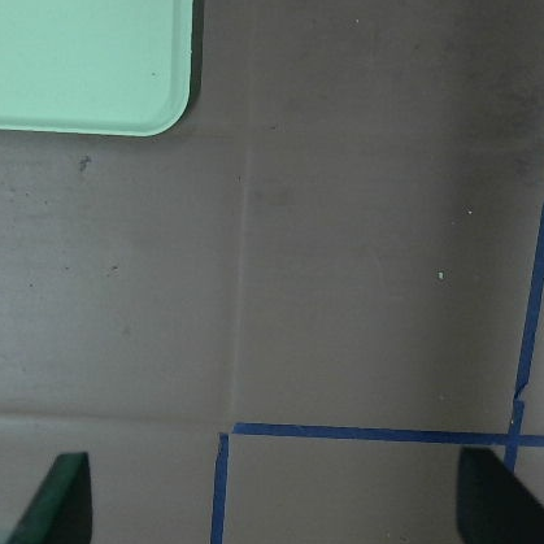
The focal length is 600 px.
what correction lines the end effector up with the mint-green tray seen at (60, 33)? horizontal and vertical
=> 13.3 centimeters left / 18.3 centimeters up
Approach-axis distance from fingertips to the mint-green tray seen at (60, 33), please.
=> 28.9 centimeters
